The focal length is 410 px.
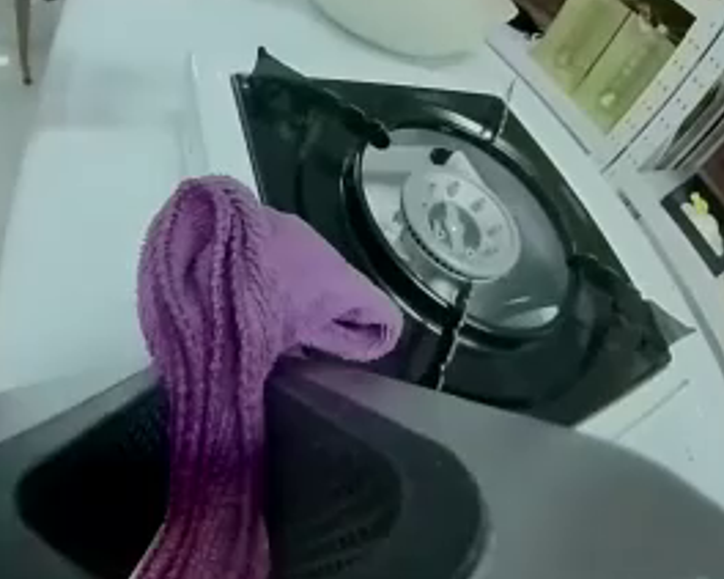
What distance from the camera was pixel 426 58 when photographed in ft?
1.583

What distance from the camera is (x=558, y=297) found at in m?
0.217

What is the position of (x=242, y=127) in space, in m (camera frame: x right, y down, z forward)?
(-0.056, -0.078, 0.187)

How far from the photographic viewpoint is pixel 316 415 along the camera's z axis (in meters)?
0.087

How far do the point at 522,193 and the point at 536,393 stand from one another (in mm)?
119

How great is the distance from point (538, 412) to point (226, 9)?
18.29 inches

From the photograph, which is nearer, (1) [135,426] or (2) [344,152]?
(1) [135,426]

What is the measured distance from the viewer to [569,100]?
1117 mm

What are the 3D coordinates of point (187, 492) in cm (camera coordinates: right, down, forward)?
(-3.8, 5.2, 9.7)

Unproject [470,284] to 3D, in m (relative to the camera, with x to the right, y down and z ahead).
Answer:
(0.048, -0.002, 0.199)

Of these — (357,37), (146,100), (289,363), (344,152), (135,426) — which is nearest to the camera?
(135,426)

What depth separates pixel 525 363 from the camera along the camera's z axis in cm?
19.0

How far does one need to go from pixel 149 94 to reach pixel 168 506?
30.0cm

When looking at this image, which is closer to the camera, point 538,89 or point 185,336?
point 185,336

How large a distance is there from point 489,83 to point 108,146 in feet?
1.551

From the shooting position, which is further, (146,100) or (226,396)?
(146,100)

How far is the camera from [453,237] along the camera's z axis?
22.2cm

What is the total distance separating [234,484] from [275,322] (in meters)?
0.040

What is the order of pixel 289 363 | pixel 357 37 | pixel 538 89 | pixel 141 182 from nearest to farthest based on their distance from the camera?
1. pixel 289 363
2. pixel 141 182
3. pixel 357 37
4. pixel 538 89

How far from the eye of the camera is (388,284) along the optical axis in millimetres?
182

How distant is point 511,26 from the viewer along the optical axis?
1267mm

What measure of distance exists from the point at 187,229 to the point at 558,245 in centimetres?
20.7

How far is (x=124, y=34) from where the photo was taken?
296 mm
